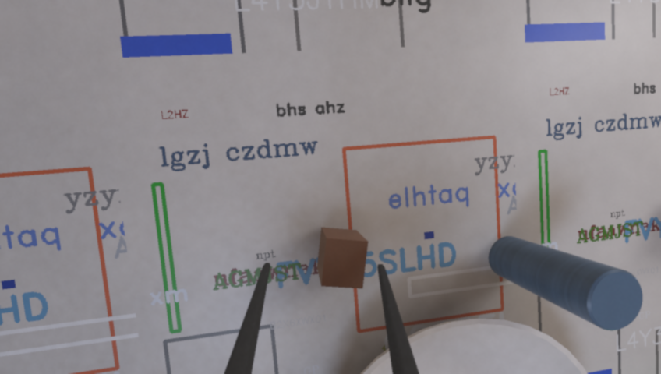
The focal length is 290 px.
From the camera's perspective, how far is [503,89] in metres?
0.190

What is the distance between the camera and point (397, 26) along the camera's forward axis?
0.179 metres

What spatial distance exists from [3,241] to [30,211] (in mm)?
21

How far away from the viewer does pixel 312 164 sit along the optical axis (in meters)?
0.178

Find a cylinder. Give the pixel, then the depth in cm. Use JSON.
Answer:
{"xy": [570, 281], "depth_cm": 13.8}

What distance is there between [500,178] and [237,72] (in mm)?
180

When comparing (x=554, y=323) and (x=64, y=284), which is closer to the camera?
(x=64, y=284)

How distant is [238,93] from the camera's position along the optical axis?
170 mm

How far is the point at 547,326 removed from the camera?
20.4 cm

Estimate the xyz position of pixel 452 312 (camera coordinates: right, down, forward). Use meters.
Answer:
(0.082, 0.085, 0.195)

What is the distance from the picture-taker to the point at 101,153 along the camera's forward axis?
16.3 centimetres

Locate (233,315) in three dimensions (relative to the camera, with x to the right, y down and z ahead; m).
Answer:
(-0.059, 0.079, 0.177)

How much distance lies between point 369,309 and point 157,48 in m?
0.201

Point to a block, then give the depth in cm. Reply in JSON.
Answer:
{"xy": [341, 258], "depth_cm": 15.3}

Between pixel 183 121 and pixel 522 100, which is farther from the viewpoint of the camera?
pixel 522 100

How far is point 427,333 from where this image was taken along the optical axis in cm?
15.4

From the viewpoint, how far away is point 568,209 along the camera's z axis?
7.92 inches

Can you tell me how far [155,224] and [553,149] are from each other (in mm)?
259

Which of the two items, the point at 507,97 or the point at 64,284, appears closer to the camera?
the point at 64,284
